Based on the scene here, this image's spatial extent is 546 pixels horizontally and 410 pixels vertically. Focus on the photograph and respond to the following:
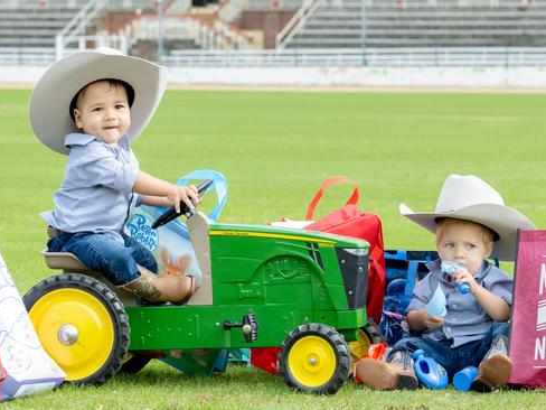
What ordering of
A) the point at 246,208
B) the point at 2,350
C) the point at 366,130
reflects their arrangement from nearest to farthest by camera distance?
the point at 2,350 → the point at 246,208 → the point at 366,130

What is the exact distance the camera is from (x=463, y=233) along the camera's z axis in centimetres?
871

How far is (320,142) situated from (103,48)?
2370 centimetres

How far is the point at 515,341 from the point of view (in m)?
8.26

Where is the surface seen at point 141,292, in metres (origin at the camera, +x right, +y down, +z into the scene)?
(-0.51, 0.34, 8.27)

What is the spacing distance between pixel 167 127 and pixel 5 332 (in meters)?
30.3

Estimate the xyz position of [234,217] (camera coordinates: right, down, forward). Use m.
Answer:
(-0.32, 0.11, 17.39)

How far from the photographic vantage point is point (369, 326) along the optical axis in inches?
344

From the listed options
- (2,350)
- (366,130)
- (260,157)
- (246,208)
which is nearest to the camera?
(2,350)

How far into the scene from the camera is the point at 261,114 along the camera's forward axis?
4457cm

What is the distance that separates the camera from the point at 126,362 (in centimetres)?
871

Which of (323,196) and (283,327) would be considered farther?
(323,196)

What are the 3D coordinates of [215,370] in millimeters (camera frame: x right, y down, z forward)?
(-236, 675, 8637)

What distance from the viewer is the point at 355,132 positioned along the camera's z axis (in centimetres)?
3601

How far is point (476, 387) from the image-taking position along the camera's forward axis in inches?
313

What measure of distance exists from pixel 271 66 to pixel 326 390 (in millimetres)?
71714

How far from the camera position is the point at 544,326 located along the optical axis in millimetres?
8250

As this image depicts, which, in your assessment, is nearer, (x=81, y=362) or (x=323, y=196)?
(x=81, y=362)

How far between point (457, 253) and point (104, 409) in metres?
1.95

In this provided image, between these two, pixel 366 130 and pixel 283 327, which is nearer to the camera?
pixel 283 327

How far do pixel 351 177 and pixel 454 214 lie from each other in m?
14.9

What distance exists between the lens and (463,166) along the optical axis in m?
25.8

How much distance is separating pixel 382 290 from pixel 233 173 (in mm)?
15112
